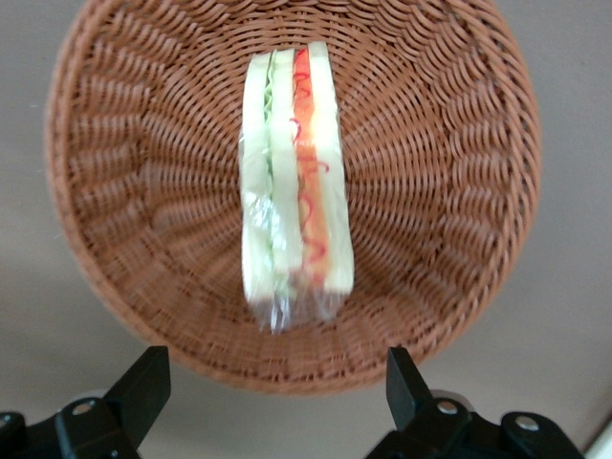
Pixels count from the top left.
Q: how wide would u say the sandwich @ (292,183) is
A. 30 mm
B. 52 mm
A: B
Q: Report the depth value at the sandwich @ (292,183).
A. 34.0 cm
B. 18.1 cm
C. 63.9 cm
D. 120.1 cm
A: B
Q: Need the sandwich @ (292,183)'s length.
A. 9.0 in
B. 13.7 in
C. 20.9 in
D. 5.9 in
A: D
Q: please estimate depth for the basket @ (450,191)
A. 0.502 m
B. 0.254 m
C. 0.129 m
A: B
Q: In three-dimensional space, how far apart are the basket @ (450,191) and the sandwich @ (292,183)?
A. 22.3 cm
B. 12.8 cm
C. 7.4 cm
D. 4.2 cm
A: B
